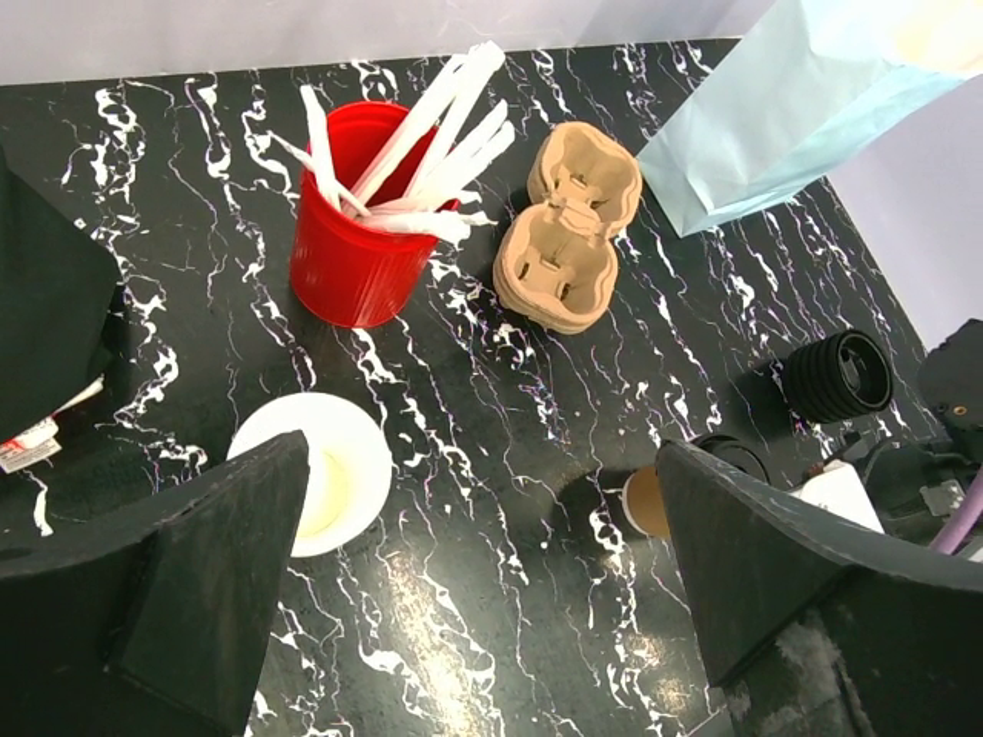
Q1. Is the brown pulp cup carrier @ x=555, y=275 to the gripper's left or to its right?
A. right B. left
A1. A

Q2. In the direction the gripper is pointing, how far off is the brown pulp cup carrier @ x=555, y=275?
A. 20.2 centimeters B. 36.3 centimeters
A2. B

